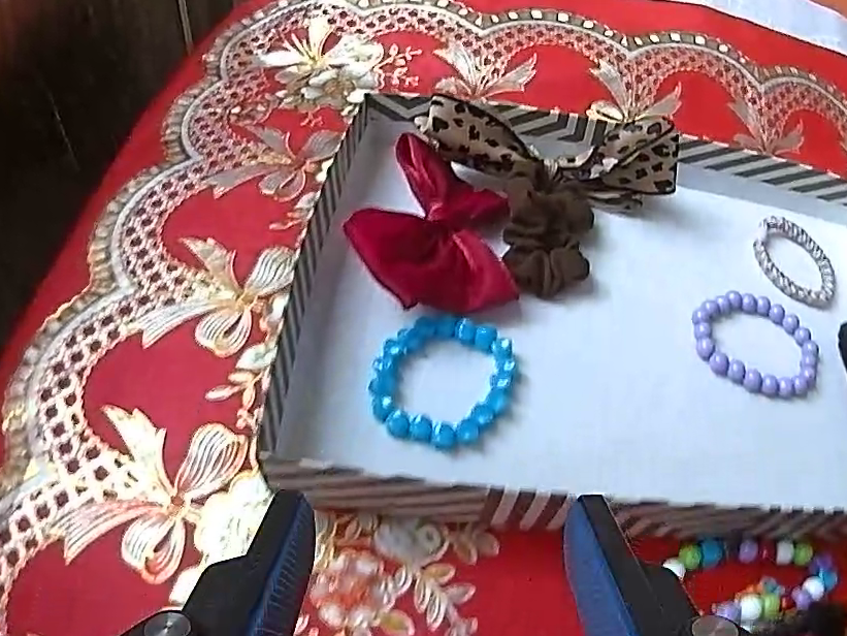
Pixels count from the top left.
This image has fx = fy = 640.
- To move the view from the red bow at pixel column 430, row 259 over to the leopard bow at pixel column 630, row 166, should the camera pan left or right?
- right
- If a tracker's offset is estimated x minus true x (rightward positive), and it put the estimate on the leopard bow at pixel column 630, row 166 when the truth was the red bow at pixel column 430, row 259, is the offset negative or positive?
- positive
